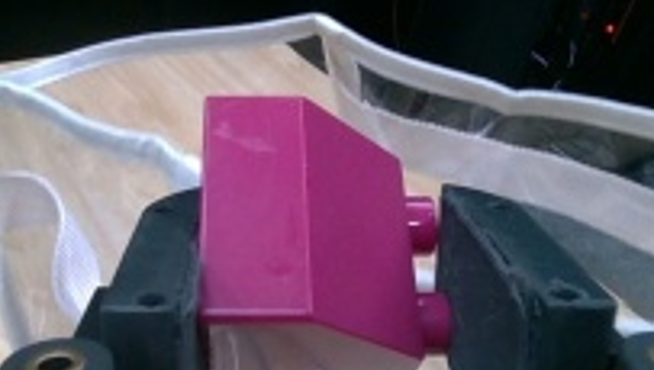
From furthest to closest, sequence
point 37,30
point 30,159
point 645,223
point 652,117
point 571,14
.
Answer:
1. point 571,14
2. point 37,30
3. point 645,223
4. point 652,117
5. point 30,159

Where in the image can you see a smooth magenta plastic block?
(298, 233)

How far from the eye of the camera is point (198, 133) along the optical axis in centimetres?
54.7

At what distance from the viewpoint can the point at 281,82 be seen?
64.7 centimetres

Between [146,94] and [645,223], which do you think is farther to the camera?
[146,94]

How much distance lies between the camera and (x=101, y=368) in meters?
0.07

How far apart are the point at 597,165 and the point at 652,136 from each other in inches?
1.61

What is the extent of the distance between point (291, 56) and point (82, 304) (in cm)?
49.5

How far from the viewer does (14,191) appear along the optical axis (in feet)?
0.85

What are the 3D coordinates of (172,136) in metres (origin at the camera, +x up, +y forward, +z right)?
(0.037, 0.535, -0.120)

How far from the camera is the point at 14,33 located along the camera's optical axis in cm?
146.0

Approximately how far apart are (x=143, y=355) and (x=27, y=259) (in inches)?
8.76

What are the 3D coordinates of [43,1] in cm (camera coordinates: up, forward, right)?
(39.2, 145.2, -60.6)

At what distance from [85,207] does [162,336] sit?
20.0 centimetres

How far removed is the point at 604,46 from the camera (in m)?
2.06

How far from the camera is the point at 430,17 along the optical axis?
1.72 metres

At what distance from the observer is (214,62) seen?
646 millimetres

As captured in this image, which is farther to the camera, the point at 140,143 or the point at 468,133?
the point at 468,133
